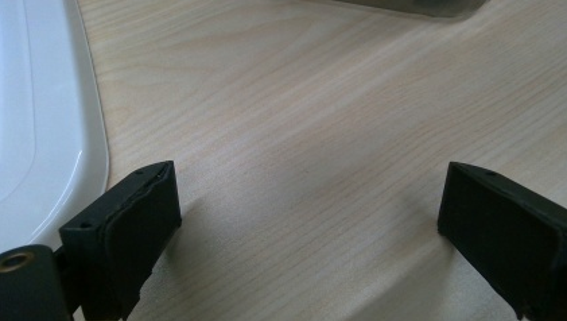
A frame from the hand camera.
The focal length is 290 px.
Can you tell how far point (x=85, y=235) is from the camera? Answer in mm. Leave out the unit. 56
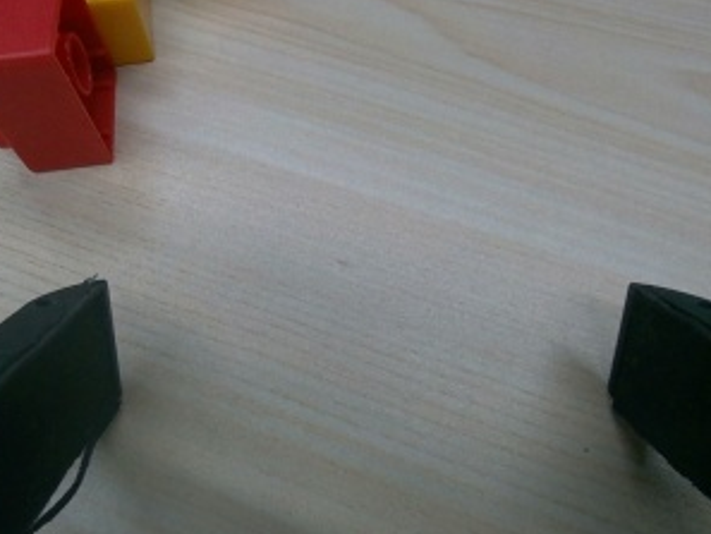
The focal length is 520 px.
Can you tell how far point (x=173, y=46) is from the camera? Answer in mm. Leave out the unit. 137
